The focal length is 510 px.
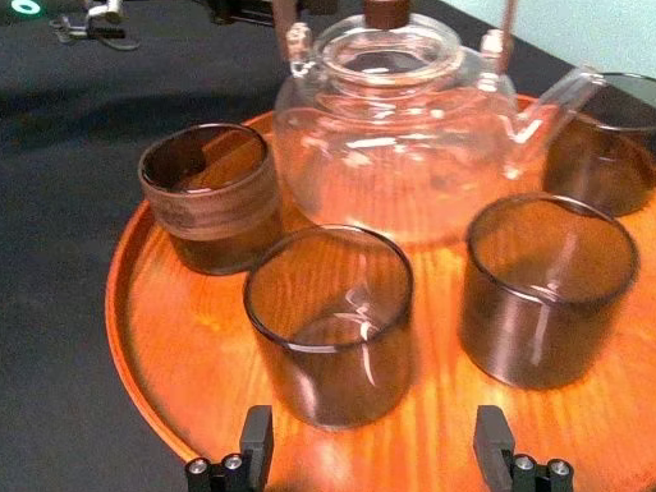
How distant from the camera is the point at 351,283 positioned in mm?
251

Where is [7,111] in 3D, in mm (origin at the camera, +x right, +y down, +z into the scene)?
(-301, -126, 494)

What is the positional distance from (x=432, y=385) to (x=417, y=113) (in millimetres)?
131

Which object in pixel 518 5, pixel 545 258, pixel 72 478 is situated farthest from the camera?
pixel 518 5

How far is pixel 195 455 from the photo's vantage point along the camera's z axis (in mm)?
194

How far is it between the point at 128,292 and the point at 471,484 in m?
0.20

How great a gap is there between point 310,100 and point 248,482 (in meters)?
0.20

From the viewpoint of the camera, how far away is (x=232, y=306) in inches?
10.63

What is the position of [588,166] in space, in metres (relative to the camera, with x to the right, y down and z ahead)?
(0.148, -0.045, 0.279)

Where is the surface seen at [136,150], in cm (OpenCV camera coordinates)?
(-15.2, -7.6, 41.3)

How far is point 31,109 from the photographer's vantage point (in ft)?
1.61

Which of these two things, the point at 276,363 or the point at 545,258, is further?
the point at 545,258

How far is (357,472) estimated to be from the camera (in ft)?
0.64

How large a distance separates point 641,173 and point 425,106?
130mm

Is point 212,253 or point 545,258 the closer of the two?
point 545,258

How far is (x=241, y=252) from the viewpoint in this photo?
0.28m

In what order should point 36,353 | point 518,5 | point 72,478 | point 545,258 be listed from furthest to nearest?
point 518,5 → point 36,353 → point 545,258 → point 72,478

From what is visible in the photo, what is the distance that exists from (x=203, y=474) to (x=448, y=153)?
0.608ft

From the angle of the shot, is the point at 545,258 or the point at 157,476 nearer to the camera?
the point at 157,476

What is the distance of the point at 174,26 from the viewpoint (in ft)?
2.05

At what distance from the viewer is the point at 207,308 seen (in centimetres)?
27.0

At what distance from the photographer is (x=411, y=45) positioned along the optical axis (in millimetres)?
261

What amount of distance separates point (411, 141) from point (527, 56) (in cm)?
30.7
